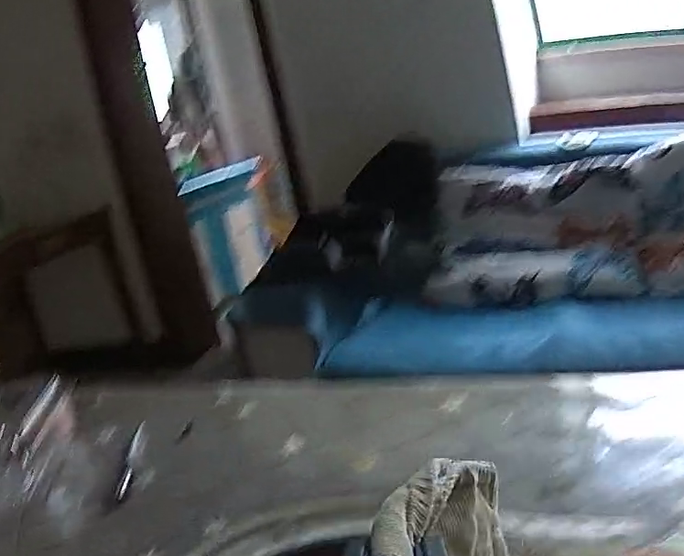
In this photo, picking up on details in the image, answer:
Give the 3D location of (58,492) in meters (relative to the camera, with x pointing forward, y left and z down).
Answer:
(0.598, 0.279, 0.197)

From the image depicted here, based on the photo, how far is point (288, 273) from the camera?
1.675 m

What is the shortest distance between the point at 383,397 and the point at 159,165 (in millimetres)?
2455

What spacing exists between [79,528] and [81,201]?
2.592m

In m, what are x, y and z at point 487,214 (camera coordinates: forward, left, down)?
(1.934, -0.415, -0.188)

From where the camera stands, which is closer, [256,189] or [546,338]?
[546,338]

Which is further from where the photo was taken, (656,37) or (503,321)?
(656,37)

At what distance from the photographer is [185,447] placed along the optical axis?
63.0cm

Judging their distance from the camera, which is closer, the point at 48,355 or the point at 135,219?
the point at 135,219

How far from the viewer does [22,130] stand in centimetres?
290.3

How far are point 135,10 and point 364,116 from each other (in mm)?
1266

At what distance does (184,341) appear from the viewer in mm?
2943

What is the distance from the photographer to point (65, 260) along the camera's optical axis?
2942 mm

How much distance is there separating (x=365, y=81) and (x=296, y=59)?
0.887ft

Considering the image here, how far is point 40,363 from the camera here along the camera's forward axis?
323.3cm

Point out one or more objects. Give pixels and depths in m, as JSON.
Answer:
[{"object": "blue sofa", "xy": [574, 332], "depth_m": 1.472}]

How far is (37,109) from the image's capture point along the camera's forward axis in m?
2.834

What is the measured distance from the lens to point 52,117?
2.814m
